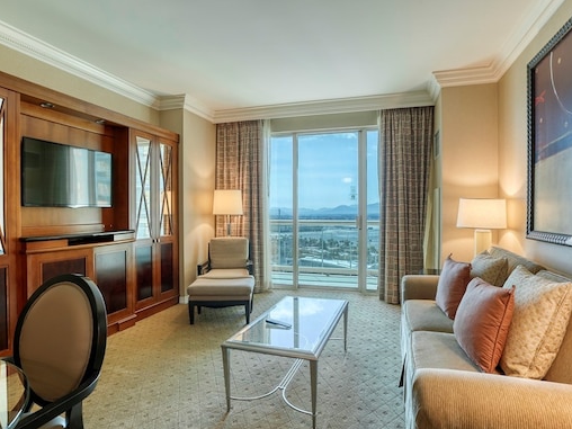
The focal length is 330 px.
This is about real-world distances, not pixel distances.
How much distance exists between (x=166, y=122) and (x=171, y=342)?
9.34ft

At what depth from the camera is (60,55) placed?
3.13m

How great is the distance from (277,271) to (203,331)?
2.00 meters

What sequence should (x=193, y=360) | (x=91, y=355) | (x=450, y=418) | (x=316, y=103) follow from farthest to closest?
(x=316, y=103) > (x=193, y=360) > (x=91, y=355) > (x=450, y=418)

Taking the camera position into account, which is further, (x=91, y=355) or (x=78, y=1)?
(x=78, y=1)

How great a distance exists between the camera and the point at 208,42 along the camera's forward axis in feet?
9.63

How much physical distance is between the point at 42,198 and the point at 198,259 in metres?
2.18

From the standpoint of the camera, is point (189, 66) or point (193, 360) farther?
point (189, 66)

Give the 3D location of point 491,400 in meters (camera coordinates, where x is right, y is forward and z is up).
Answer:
(0.66, 1.05, -0.59)

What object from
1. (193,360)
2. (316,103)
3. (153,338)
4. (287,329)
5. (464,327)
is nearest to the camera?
(464,327)

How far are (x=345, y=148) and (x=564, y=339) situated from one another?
385 cm

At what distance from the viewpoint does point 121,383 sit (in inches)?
93.1

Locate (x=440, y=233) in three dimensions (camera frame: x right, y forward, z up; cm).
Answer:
(173, 370, -22)

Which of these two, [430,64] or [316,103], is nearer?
[430,64]

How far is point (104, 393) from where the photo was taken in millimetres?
2221

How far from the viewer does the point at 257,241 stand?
499 cm

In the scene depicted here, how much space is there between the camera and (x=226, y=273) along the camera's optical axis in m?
4.07

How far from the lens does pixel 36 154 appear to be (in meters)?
2.91

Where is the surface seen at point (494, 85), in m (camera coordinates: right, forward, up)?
(2.16, 3.45, 1.34)

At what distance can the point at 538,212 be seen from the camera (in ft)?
7.83

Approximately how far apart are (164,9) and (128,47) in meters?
0.79

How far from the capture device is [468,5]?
2.43m

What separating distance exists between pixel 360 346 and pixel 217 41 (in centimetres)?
299
